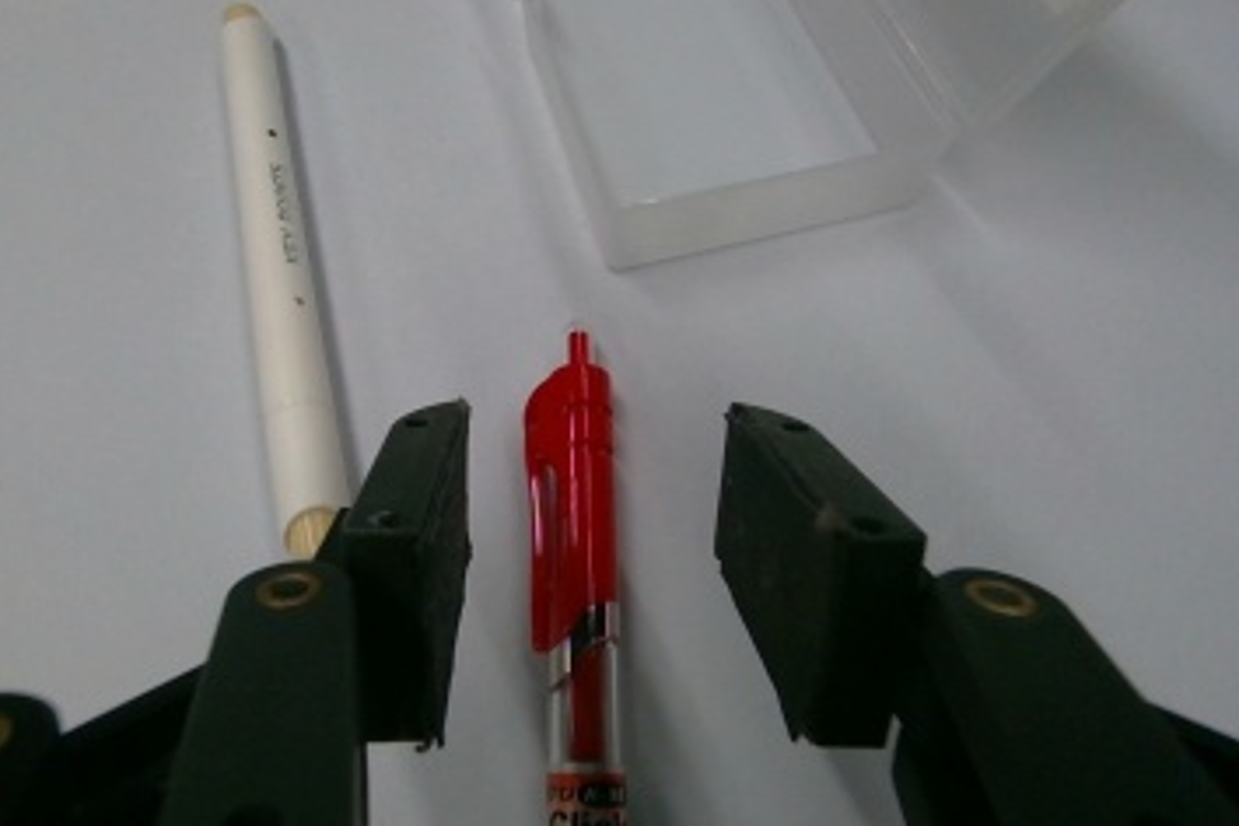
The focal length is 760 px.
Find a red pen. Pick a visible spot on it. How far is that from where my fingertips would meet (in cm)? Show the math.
Where the fingertips would meet: at (580, 450), depth ~ 11.2 cm
Red pen: at (575, 512), depth ~ 12.7 cm
Forward = object depth - fingertip depth = 12.7 - 11.2 = 1.5 cm
Right of the fingertips ~ 0.0 cm
Down from the fingertips ~ 1.1 cm
Distance = sqrt(forward**2 + right**2 + down**2) = sqrt(1.5**2 + 0.0**2 + 1.1**2) = 1.9 cm
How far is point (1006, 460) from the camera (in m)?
0.135
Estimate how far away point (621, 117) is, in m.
0.179
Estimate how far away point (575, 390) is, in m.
0.136
